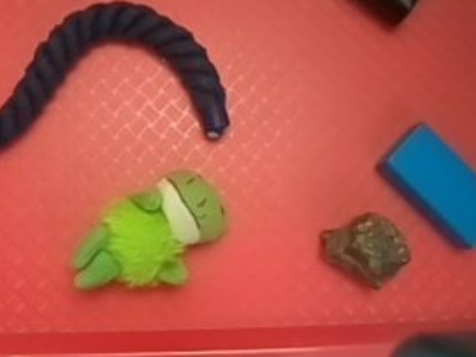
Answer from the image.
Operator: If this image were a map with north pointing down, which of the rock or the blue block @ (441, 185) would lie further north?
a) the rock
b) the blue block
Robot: a
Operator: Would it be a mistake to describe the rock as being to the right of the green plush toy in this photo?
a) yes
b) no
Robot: b
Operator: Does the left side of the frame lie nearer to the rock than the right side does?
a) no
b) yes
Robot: a
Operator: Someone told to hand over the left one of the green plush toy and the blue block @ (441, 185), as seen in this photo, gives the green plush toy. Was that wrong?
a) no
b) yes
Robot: a
